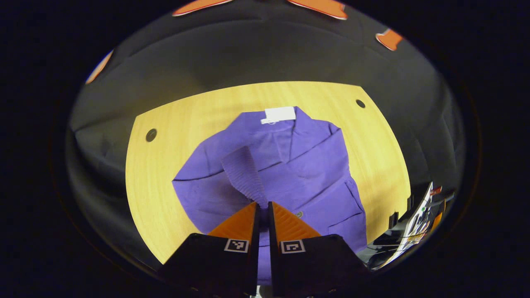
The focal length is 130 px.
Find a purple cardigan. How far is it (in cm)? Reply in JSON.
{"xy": [290, 165], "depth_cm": 33.4}
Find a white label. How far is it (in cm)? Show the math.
Pixel: (280, 114)
Opposite edges: (265, 116), (295, 113)
Apparent span = sqrt((295 - 265)^2 + (116 - 113)^2) = 30 px
Actual span: about 9.4 cm
Depth = focal length * actual span / apparent span = 130 * 9.4 / 30 = 40.7 cm
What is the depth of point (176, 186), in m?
0.298
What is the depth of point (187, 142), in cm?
35.8
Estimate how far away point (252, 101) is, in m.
0.423
